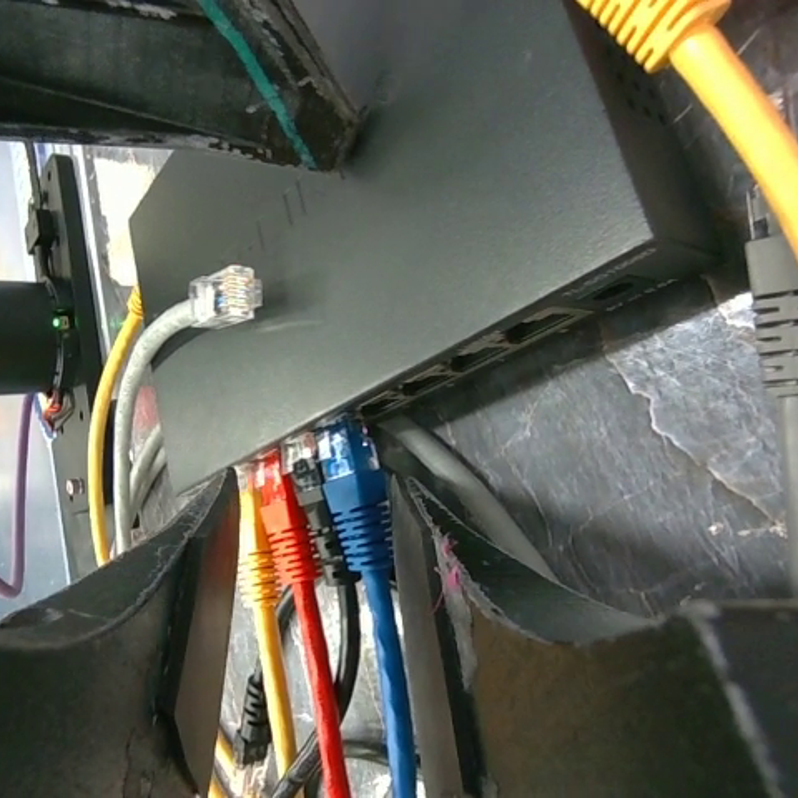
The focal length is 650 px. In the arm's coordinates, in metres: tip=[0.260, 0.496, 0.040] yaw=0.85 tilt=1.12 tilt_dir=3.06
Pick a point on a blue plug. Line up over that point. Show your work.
Blue plug: pixel (354, 499)
Spot straight below the gripper: (346, 486)
Gap right in the picture: about 0.002 m
Gap up in the picture: about -0.004 m
Picture right, in the arm's axes = (cos(yaw), sin(yaw)) = (cos(0.85), sin(0.85)) = (0.660, 0.751)
Picture up, in the arm's axes = (-sin(yaw), cos(yaw)) = (-0.751, 0.660)
Move = gap right * picture right + gap up * picture up = 0.002 * (0.660, 0.751) + (-0.004) * (-0.751, 0.660) = (0.004, -0.001) m
New position = tip + move = (0.260, 0.496) + (0.004, -0.001) = (0.264, 0.495) m
Distance to move = sqrt(0.004^2 + (-0.001)^2) = 0.004 m
Already lined up (within 0.02 m)? 0.004 < 0.02, so yes
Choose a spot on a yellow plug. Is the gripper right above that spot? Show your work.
Yellow plug: pixel (251, 556)
Spot straight below the gripper: (346, 486)
Gap right in the picture: about -0.031 m
Gap up in the picture: about -0.023 m
Picture right, in the arm's axes = (cos(yaw), sin(yaw)) = (cos(0.85), sin(0.85)) = (0.660, 0.751)
Picture up, in the arm's axes = (-sin(yaw), cos(yaw)) = (-0.751, 0.660)
Move = gap right * picture right + gap up * picture up = -0.031 * (0.660, 0.751) + (-0.023) * (-0.751, 0.660) = (-0.003, -0.038) m
New position = tip + move = (0.260, 0.496) + (-0.003, -0.038) = (0.257, 0.458) m
Distance to move = sqrt((-0.003)^2 + (-0.038)^2) = 0.038 m
Lined up (within 0.02 m)? 0.038 >= 0.02, so no
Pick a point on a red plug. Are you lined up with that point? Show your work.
Red plug: pixel (281, 529)
Spot straight below the gripper: (346, 486)
Gap right in the picture: about -0.023 m
Gap up in the picture: about -0.015 m
Picture right, in the arm's axes = (cos(yaw), sin(yaw)) = (cos(0.85), sin(0.85)) = (0.660, 0.751)
Picture up, in the arm's axes = (-sin(yaw), cos(yaw)) = (-0.751, 0.660)
Move = gap right * picture right + gap up * picture up = -0.023 * (0.660, 0.751) + (-0.015) * (-0.751, 0.660) = (-0.004, -0.027) m
New position = tip + move = (0.260, 0.496) + (-0.004, -0.027) = (0.256, 0.469) m
Distance to move = sqrt((-0.004)^2 + (-0.027)^2) = 0.027 m
Lined up (within 0.02 m)? 0.027 >= 0.02, so no
